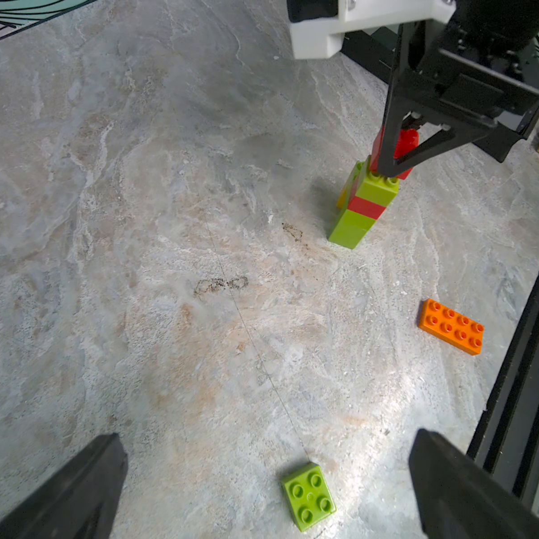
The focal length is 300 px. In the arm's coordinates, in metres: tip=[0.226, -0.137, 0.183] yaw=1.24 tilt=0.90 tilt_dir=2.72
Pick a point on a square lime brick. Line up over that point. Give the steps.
Square lime brick: at (311, 504)
Where the gripper would land: (241, 430)
Error right in the image ≈ 0.057 m
Error up in the image ≈ -0.050 m
Image right, in the arm's axes = (cos(yaw), sin(yaw)) = (cos(1.24), sin(1.24)) = (0.325, 0.946)
Image up, in the arm's axes = (-sin(yaw), cos(yaw)) = (-0.946, 0.325)
Move = error right × image right + error up × image up = 0.057 × (0.325, 0.946) + (-0.050) × (-0.946, 0.325) = (0.066, 0.038) m
Goal = tip + move = (0.226, -0.137) + (0.066, 0.038) = (0.292, -0.099) m
Length of the move = √(0.066² + 0.038²) = 0.076 m
Lined up to begin with (within 0.02 m)? 0.076 ≥ 0.02, so no
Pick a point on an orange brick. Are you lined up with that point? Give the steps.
Orange brick: at (443, 322)
Where the gripper would land: (241, 430)
Error right in the image ≈ 0.209 m
Error up in the image ≈ 0.094 m
Image right, in the arm's axes = (cos(yaw), sin(yaw)) = (cos(1.24), sin(1.24)) = (0.325, 0.946)
Image up, in the arm's axes = (-sin(yaw), cos(yaw)) = (-0.946, 0.325)
Move = error right × image right + error up × image up = 0.209 × (0.325, 0.946) + 0.094 × (-0.946, 0.325) = (-0.021, 0.228) m
Goal = tip + move = (0.226, -0.137) + (-0.021, 0.228) = (0.205, 0.091) m
Length of the move = √((-0.021)² + 0.228²) = 0.229 m
Lined up (within 0.02 m)? 0.229 ≥ 0.02, so no
